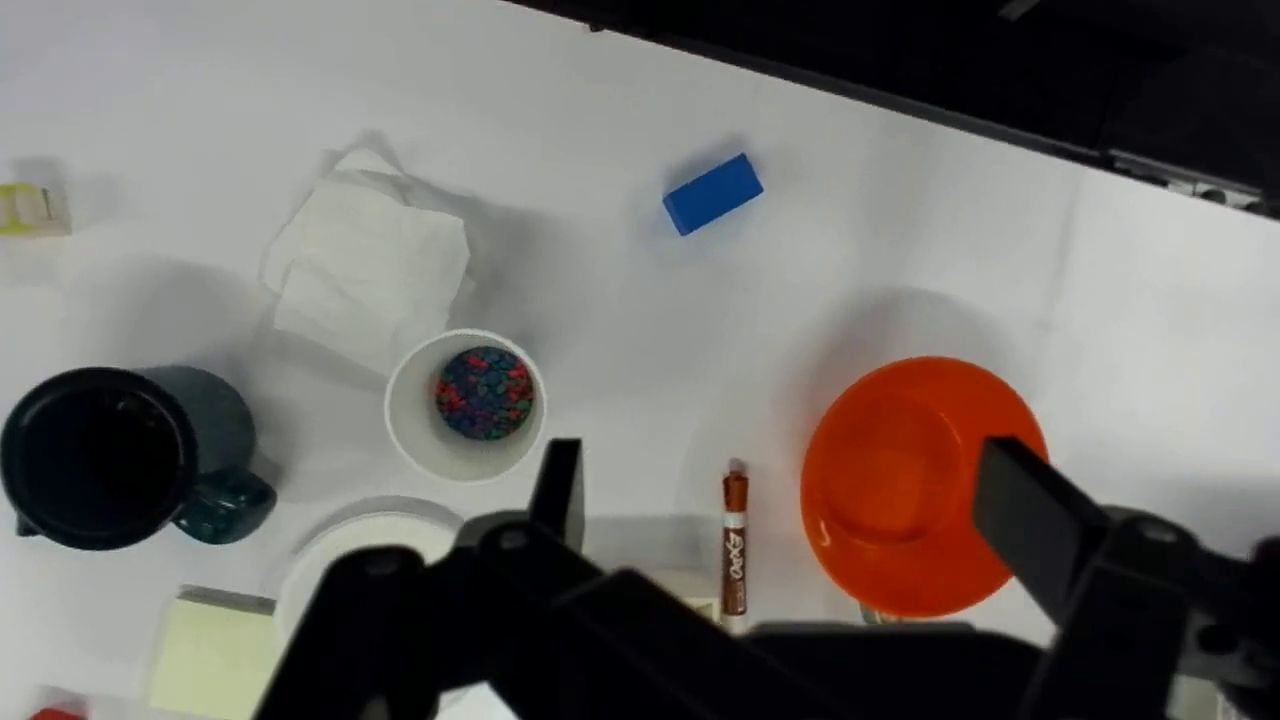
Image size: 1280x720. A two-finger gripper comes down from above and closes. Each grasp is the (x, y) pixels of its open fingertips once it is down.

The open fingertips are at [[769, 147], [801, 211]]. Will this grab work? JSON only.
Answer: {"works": false, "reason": "misses"}

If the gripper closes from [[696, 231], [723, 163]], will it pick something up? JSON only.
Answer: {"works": false, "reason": "too_narrow"}

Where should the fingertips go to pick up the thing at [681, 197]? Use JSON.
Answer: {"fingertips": [[692, 165], [727, 229]]}

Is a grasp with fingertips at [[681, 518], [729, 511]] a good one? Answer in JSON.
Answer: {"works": false, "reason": "finger_hits_object"}

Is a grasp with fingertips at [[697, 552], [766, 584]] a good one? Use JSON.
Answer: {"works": true}

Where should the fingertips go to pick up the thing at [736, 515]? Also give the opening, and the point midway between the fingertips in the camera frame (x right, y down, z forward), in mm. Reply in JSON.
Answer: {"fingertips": [[708, 538], [756, 537]], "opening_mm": 35, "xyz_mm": [64, 127, 538]}

